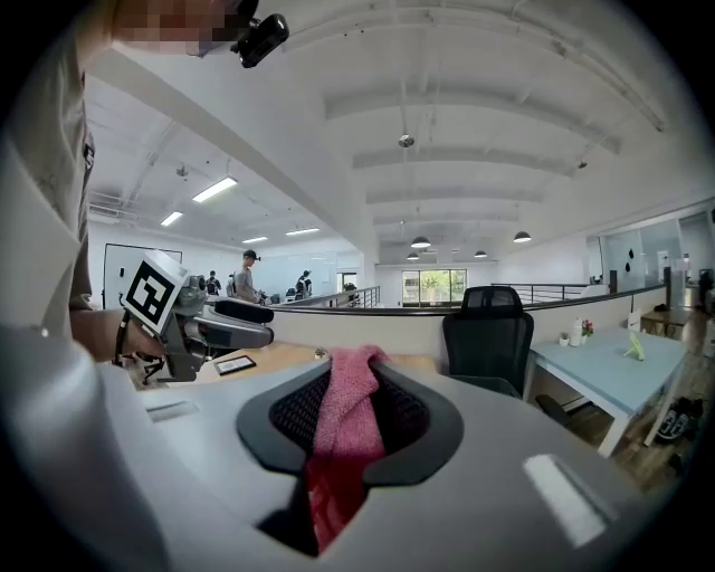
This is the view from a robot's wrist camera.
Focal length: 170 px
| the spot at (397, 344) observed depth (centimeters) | 98.4 |
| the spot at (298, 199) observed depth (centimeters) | 182.9 |
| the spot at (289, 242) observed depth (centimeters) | 595.2 |
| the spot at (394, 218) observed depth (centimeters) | 555.4 |
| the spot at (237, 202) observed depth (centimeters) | 397.4 |
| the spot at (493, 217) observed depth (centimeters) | 463.0 |
